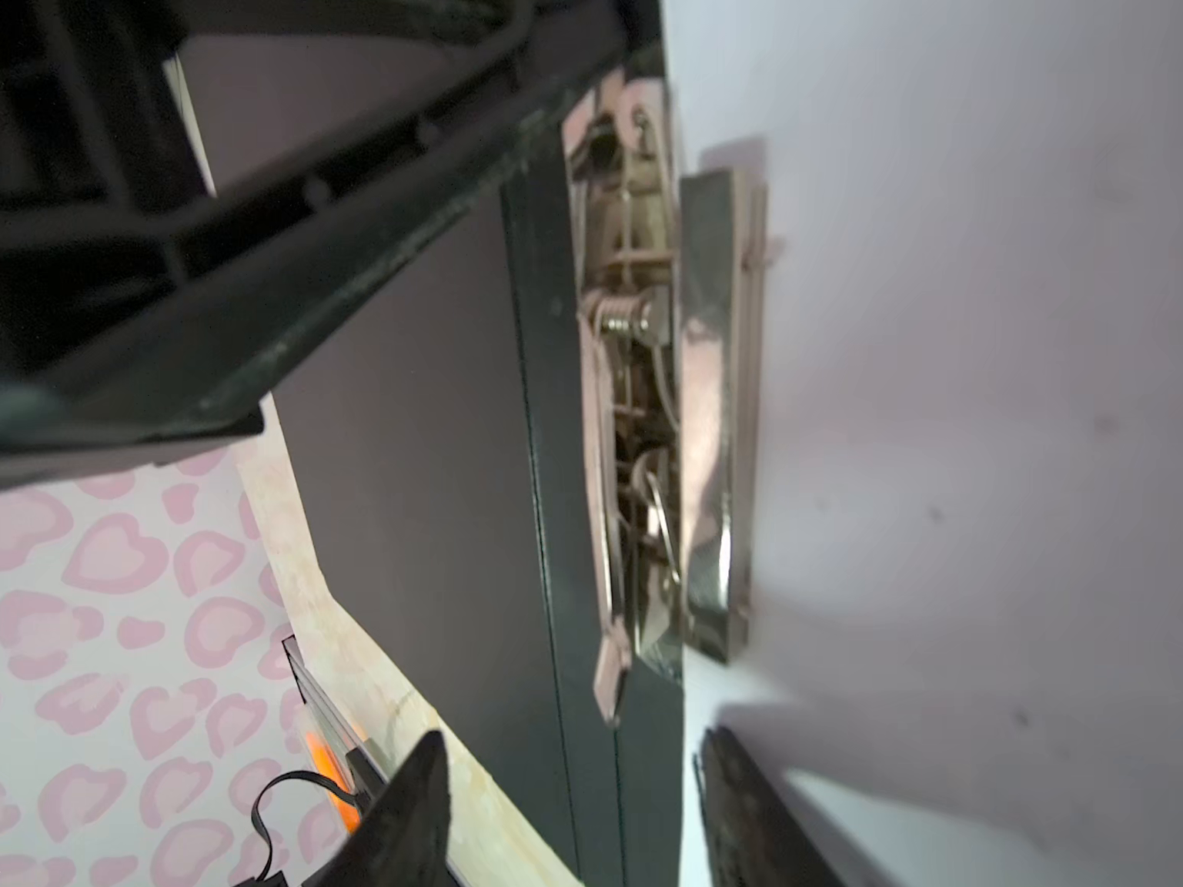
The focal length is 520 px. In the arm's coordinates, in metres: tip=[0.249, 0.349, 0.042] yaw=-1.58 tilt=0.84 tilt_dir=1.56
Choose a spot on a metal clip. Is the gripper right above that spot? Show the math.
Metal clip: at (663, 416)
Spot straight below the gripper: (649, 687)
Offset right in the image ~ -0.003 m
Offset up in the image ~ 0.056 m
Image right, in the arm's axes = (cos(yaw), sin(yaw)) = (cos(-1.58), sin(-1.58)) = (-0.009, -1.000)
Image up, in the arm's axes = (-sin(yaw), cos(yaw)) = (1.000, -0.009)
Move = offset right * image right + offset up * image up = -0.003 * (-0.009, -1.000) + 0.056 * (1.000, -0.009) = (0.056, 0.002) m
Target = tip + move = (0.249, 0.349) + (0.056, 0.002) = (0.305, 0.351) m
Distance to move = sqrt(0.056**2 + 0.002**2) = 0.056 m
Lined up (within 0.02 m)? 0.056 >= 0.02, so no
